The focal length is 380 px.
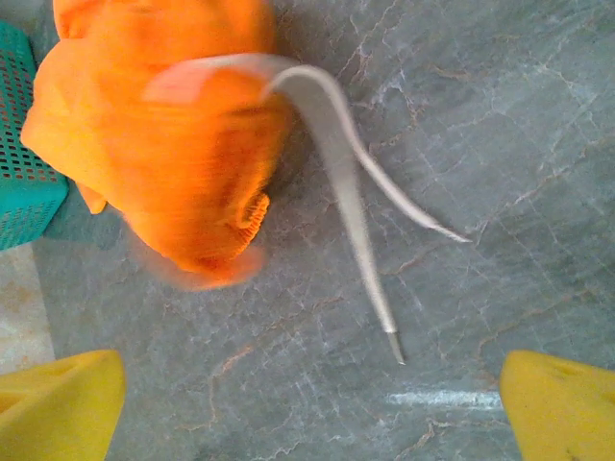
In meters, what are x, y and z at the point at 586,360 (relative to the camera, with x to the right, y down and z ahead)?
(0.121, 0.059, 0.164)

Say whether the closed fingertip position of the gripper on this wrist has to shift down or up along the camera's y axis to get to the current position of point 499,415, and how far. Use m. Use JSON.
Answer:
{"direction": "down", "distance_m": 0.061}

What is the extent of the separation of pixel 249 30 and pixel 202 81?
0.155 feet

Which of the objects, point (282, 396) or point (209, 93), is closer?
point (209, 93)

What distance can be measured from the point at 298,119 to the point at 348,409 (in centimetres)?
19.9

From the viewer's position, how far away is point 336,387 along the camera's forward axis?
0.257 metres

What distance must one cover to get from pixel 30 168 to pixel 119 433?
0.383 meters

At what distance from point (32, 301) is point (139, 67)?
71.5 cm

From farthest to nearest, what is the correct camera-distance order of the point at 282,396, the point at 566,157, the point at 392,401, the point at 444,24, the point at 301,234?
the point at 282,396
the point at 301,234
the point at 392,401
the point at 444,24
the point at 566,157

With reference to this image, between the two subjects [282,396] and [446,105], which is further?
[282,396]

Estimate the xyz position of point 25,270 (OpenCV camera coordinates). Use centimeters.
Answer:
(-54.0, 8.1, 70.2)

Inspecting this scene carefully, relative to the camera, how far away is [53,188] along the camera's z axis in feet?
1.719

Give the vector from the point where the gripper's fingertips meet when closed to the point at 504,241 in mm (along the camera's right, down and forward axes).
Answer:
(93, -28, 87)

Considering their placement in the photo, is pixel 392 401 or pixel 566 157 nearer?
pixel 566 157

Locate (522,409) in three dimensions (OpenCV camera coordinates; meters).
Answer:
(0.049, 0.042, 0.086)

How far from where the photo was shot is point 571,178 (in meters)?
0.161

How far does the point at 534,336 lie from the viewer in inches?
6.93

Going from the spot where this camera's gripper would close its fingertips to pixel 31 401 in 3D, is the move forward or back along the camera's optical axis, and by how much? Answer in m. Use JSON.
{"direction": "back", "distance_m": 0.027}

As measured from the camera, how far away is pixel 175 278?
377mm

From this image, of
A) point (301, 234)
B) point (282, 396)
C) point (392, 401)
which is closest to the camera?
point (392, 401)

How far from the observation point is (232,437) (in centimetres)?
34.4

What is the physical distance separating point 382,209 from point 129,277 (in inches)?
13.75

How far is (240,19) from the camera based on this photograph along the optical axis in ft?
0.644

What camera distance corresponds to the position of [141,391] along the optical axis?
1.497 ft

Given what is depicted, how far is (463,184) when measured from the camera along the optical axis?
0.622 ft

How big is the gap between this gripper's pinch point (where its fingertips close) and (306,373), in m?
0.194

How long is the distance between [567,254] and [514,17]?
0.109 metres
